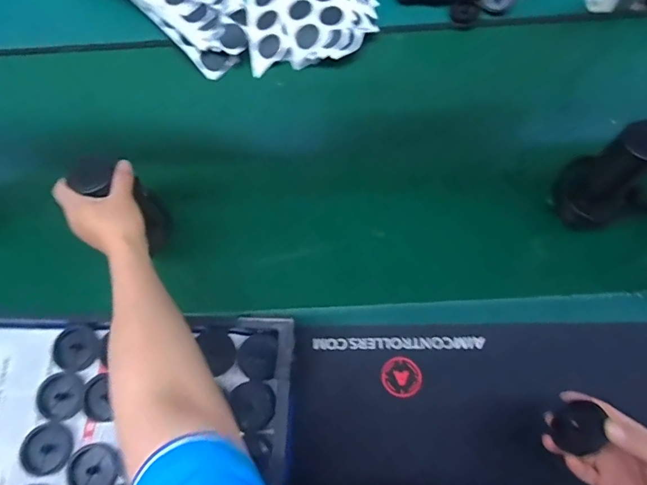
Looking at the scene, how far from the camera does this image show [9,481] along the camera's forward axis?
0.49 m

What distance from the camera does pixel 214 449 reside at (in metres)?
0.26

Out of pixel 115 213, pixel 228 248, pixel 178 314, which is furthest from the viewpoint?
pixel 228 248

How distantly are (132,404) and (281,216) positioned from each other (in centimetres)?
49.9

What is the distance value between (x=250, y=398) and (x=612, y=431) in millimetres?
356

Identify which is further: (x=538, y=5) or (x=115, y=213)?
(x=538, y=5)

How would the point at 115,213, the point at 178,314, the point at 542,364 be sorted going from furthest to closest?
the point at 542,364 → the point at 115,213 → the point at 178,314

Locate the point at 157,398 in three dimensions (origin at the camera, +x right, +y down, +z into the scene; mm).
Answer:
(-120, 113, 319)

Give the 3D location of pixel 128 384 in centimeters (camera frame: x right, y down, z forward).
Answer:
(-14.6, 10.6, 32.9)

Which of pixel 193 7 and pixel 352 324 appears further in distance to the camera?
pixel 193 7

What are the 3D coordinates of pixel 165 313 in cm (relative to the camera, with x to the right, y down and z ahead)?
(-14.3, 6.4, 39.9)

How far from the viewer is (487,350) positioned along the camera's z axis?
561 mm

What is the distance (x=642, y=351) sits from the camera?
20.50 inches

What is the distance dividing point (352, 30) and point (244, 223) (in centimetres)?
38.4

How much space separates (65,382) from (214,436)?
0.35 m

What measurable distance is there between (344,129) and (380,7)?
24.7 centimetres

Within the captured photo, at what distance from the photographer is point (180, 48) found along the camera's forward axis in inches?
30.43

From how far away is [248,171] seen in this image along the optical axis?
2.501 ft

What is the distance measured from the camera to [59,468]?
0.48 m

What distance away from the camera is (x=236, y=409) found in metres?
0.50

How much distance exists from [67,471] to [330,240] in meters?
0.50

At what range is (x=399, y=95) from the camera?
2.487 ft

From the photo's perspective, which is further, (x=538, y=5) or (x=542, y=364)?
(x=538, y=5)
